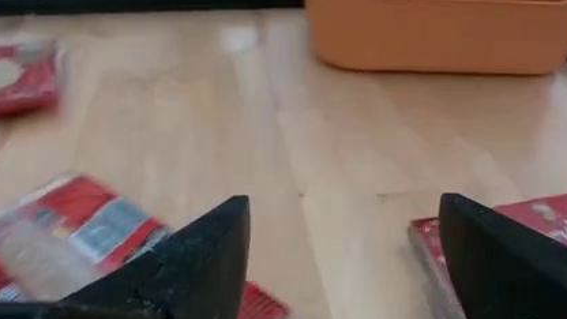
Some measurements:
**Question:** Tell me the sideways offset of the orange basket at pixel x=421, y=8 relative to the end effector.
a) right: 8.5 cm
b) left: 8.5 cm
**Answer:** a

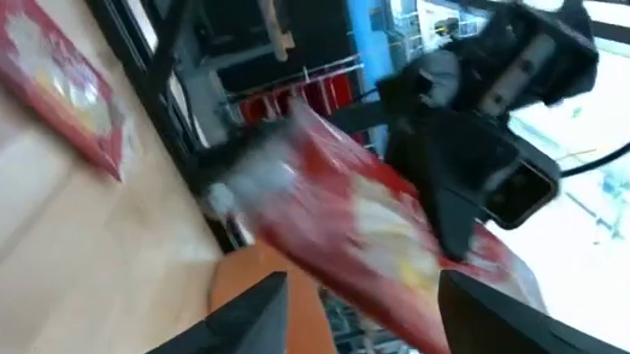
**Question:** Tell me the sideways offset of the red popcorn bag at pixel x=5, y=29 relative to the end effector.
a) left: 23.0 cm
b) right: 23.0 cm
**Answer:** a

